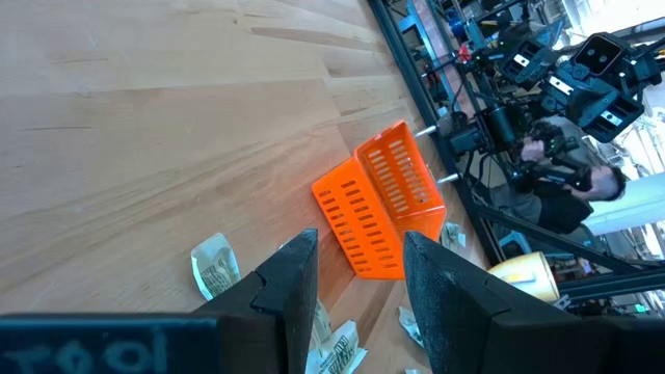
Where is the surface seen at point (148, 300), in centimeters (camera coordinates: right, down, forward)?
(-8.3, 4.9, 14.8)

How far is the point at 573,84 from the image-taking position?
475mm

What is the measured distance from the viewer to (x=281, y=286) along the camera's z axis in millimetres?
69

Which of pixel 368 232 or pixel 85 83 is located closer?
pixel 85 83

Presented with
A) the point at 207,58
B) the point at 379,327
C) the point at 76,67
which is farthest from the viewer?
the point at 379,327

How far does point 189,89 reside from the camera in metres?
0.210

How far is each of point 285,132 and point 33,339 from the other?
0.830 feet

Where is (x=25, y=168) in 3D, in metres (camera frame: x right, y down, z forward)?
(-0.120, -0.008, 0.129)

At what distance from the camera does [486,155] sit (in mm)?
662

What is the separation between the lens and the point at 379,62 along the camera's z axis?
58.1 centimetres

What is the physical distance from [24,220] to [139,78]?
0.095 metres

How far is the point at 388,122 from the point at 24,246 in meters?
0.444

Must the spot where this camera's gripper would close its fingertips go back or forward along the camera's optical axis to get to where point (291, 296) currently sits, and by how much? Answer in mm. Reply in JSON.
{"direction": "back", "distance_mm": 43}

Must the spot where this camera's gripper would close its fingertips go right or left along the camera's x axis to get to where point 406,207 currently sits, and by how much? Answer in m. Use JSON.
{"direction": "right", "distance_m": 0.072}

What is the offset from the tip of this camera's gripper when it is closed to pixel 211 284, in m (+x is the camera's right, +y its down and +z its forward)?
(-0.073, 0.028, 0.060)

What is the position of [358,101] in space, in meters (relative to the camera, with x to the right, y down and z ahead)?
(0.031, -0.115, 0.435)

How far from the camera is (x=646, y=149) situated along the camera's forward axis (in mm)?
3118

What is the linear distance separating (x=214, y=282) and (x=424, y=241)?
0.120 meters

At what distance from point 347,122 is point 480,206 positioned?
0.437m

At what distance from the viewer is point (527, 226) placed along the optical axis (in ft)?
2.153

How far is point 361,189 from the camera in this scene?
24.4 centimetres

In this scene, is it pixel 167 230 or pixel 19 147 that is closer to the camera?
pixel 19 147

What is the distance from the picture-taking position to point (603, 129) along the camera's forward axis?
469 mm

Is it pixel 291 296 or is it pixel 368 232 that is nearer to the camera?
pixel 291 296

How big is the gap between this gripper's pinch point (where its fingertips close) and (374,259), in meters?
0.160

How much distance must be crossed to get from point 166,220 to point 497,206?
679mm

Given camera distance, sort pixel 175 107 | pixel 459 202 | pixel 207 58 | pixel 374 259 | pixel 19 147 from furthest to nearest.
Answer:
pixel 459 202 → pixel 374 259 → pixel 207 58 → pixel 175 107 → pixel 19 147
